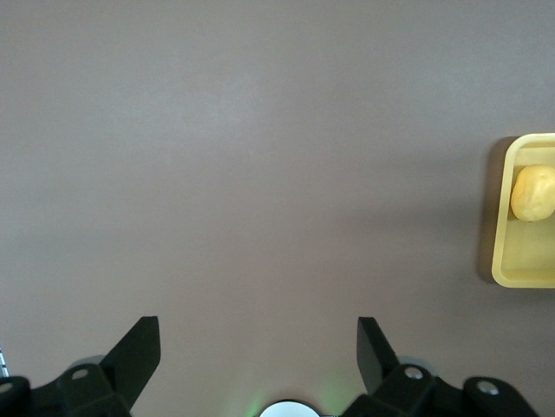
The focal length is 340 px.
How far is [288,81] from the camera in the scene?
566 mm

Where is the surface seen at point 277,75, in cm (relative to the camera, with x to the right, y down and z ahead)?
(-0.5, -23.1, 56.5)

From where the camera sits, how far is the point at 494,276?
0.588 m

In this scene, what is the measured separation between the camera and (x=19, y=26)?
1.941ft

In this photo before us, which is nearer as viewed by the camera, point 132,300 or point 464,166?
point 464,166

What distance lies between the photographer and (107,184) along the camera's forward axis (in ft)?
2.115

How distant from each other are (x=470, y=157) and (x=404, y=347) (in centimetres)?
37.8

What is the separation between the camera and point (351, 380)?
68.9 cm

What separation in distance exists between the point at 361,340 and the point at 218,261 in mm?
539

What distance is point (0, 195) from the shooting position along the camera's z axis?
0.674 meters

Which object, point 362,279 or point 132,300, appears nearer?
point 362,279

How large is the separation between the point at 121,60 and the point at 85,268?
41.9cm

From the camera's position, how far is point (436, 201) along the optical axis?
0.588 m

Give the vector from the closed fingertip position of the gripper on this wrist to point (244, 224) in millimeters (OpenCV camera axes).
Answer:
(-56, -39, 470)

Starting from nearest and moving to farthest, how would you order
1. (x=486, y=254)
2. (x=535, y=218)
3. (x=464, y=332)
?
(x=535, y=218)
(x=486, y=254)
(x=464, y=332)

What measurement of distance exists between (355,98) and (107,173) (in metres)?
0.476

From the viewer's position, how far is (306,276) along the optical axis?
2.117 feet

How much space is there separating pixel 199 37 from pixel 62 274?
55.3 centimetres

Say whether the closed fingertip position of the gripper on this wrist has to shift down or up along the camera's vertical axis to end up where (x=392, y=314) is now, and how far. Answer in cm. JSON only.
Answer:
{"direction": "down", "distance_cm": 13.4}

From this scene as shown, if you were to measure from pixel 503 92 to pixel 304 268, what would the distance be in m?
0.445

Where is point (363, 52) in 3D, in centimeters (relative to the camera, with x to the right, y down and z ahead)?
(13.6, -25.9, 54.3)

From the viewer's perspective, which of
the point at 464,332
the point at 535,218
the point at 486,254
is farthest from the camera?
the point at 464,332

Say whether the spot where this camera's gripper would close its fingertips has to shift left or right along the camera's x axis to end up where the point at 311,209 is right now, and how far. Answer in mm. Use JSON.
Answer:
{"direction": "right", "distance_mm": 68}

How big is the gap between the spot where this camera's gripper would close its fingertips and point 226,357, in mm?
606

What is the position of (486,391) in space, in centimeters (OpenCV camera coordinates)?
(5.8, 5.1, 9.4)

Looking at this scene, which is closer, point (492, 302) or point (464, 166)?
point (464, 166)

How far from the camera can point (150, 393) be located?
0.752m
